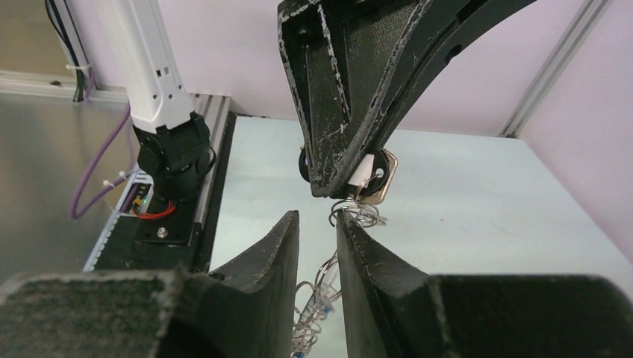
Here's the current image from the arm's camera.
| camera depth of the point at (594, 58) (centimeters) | 64 |
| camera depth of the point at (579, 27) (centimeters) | 66 |
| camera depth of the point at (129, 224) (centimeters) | 46 |
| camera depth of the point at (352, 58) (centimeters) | 13 |
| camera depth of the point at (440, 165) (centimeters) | 67 |
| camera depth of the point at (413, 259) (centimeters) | 49 |
